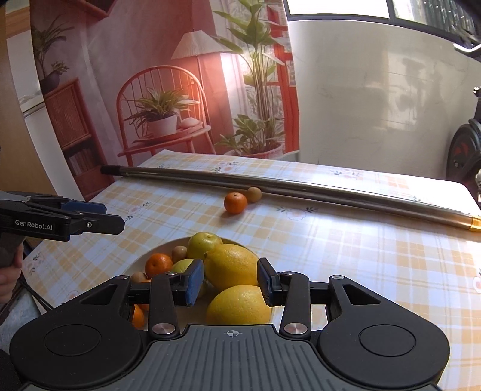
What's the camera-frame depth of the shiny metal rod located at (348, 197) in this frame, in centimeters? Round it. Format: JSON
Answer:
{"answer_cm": 33}
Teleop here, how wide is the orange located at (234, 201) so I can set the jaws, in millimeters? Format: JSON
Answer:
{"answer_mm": 38}
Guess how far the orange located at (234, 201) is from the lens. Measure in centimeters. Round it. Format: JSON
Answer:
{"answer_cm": 36}
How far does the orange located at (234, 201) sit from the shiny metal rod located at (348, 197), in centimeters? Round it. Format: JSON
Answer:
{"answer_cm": 19}
